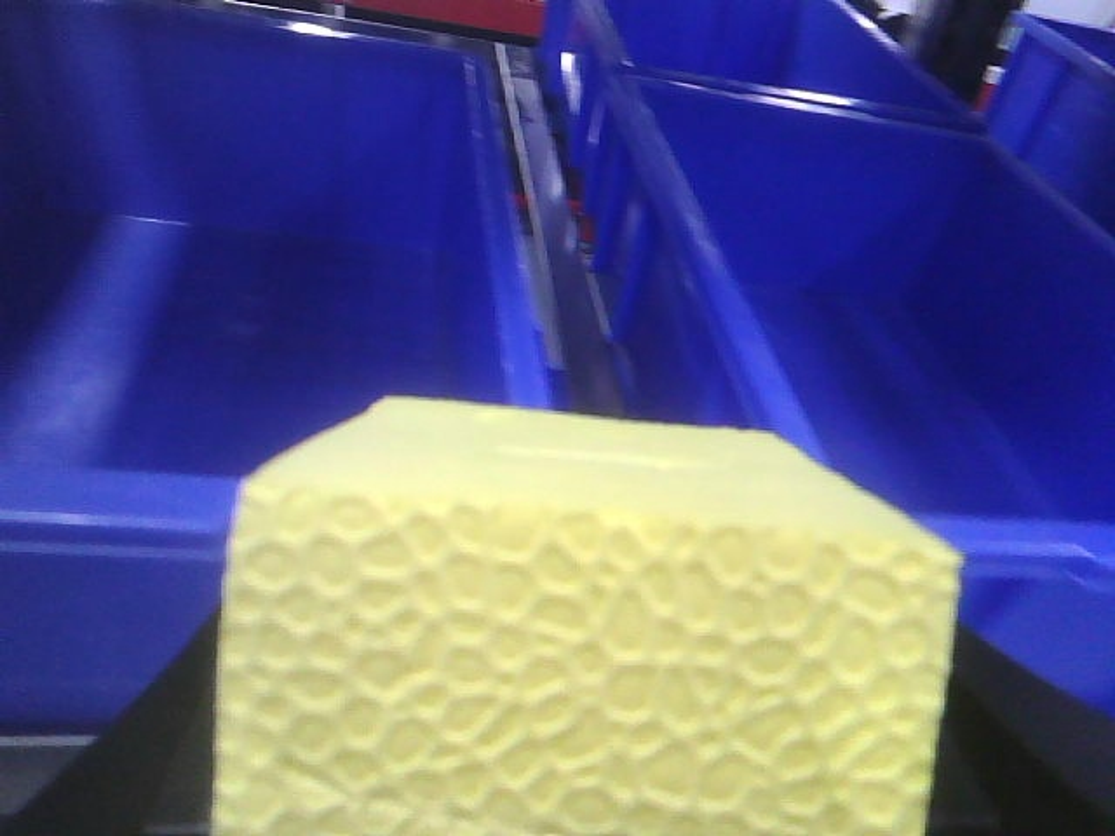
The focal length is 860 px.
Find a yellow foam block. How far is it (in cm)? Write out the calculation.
Location: (582, 643)
Endpoints: (222, 616), (955, 616)
Span in pixels = 955 - 222 = 733 px
Actual span: about 6.1 cm
Distance = focal length * actual span / span in pixels = 860 * 6.1 / 733 = 7.2 cm
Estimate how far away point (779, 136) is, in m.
0.711
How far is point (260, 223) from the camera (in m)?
0.681
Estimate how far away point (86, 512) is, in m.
0.262
